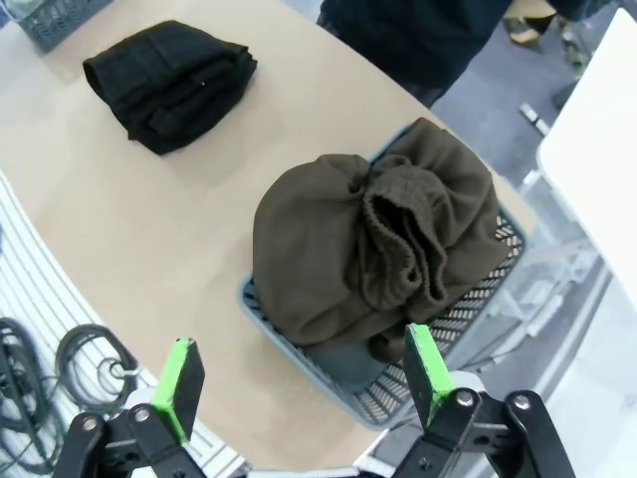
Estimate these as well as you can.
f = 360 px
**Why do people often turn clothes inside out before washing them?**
It helps protect the outer surface from fading and wear.

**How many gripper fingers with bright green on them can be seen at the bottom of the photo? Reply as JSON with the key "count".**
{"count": 2}

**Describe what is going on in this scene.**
A gripper with two fingers is held above a light wooden-looking tabletop. A bunched brown garment sits in a grey plastic basket, and a folded black cloth lies on the table nearby. Part of a person in dark clothing is visible at the top, and some coiled cables are at the lower left.

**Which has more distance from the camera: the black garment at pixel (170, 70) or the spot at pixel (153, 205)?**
The spot at pixel (153, 205)

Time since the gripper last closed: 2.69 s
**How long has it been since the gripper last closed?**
2.69 seconds

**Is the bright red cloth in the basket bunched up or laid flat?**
The cloth in the basket is dark brown rather than bright red, and it is bunched up.

